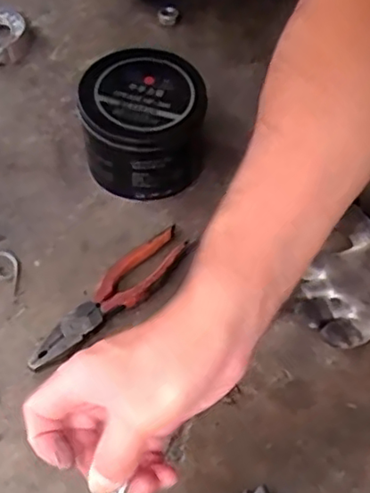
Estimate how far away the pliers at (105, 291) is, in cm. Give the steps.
Edge pixels: (30, 369), (174, 236)
Physical size across the line of sight ≈ 17.9 cm
Apparent size = √((174 − 30)² + (369 − 236)²) = 196 px
Focal length ≈ 610 px
Depth = focal length × physical size ÷ apparent size = 610 × 17.9 ÷ 196 = 55.7 cm
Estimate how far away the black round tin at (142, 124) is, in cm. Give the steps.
Edge pixels: (142, 47), (142, 200)
Physical size across the line of sight ≈ 16.0 cm
Apparent size = 200 − 47 = 153 px
Depth = focal length × physical size ÷ apparent size = 610 × 16.0 ÷ 153 = 63.8 cm
